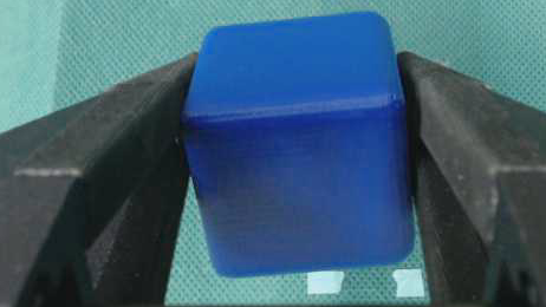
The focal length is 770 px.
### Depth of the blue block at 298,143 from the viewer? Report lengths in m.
0.133m

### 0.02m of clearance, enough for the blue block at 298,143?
no

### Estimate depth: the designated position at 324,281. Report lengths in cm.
19.5cm

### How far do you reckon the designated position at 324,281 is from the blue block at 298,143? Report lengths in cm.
7.6cm

